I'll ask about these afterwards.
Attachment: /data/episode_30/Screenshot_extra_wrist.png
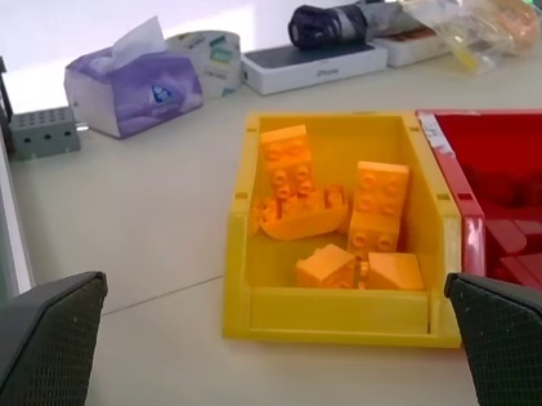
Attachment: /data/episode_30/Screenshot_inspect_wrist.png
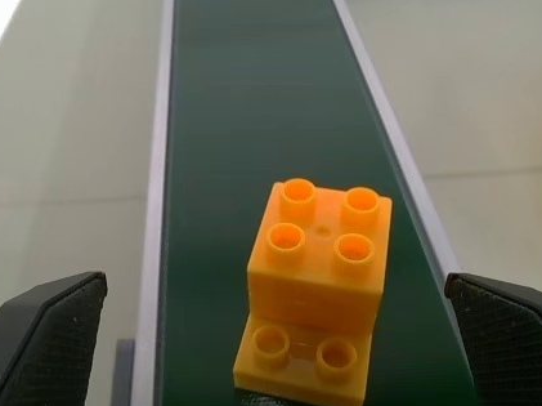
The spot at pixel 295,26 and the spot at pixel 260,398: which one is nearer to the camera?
the spot at pixel 260,398
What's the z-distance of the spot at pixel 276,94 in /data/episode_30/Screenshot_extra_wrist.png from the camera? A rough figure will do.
approx. 24 inches
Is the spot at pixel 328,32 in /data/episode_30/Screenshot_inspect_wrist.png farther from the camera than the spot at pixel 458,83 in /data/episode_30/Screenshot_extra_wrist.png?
no
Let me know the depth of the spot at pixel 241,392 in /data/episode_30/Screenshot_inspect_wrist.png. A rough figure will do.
approx. 5 inches
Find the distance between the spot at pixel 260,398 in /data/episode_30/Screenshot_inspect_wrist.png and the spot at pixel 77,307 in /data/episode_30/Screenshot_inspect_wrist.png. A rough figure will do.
approx. 2 inches
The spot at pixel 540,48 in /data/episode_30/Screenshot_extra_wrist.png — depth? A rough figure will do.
approx. 29 inches
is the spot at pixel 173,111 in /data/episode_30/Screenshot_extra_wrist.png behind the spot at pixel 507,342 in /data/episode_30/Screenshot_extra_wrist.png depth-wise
yes
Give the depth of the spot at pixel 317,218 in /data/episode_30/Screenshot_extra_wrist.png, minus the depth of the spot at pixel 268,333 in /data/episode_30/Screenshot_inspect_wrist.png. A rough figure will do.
10 inches
